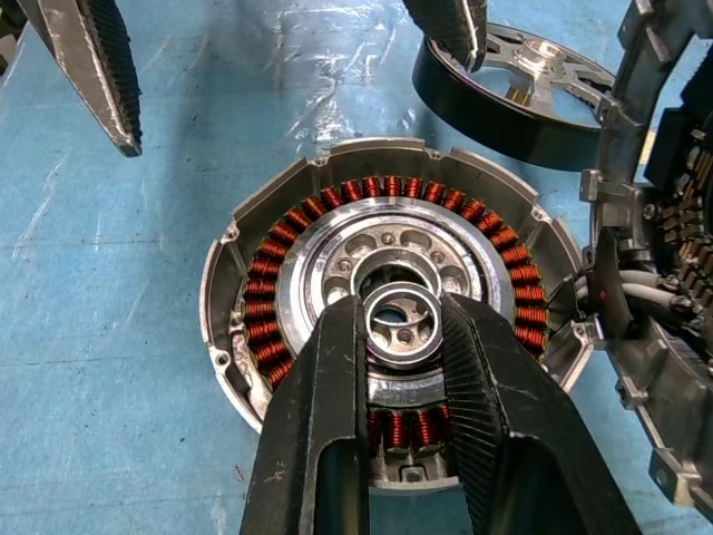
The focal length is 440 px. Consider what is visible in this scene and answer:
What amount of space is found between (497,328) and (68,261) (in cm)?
14.1

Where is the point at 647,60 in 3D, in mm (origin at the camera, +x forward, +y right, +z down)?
(83, 57, -40)

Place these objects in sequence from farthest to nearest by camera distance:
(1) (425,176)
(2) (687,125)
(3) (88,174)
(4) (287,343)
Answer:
(3) (88,174) > (1) (425,176) > (4) (287,343) > (2) (687,125)

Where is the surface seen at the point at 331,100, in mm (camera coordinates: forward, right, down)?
(189, -9, -74)

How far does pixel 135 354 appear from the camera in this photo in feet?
0.43

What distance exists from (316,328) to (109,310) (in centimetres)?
9.0

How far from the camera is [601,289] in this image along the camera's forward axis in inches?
3.79

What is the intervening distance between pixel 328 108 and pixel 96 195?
98mm

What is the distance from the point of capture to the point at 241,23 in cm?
22.2

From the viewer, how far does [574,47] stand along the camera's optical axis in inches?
8.64

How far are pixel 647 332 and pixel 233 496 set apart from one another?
0.339ft

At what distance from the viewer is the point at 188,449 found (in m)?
0.12

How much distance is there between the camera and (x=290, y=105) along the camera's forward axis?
0.616 feet

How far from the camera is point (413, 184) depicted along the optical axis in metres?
0.13

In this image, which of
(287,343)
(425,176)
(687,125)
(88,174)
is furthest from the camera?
(88,174)

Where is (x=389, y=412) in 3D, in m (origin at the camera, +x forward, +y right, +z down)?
(0.096, 0.008, 0.031)

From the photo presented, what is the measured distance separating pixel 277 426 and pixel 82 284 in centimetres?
11.3

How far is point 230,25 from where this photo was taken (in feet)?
0.73

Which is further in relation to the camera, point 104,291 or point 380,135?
point 380,135

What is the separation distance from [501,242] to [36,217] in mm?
161

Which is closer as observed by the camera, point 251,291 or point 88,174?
point 251,291

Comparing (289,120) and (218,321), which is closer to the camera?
(218,321)

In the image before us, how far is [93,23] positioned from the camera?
3.47 inches
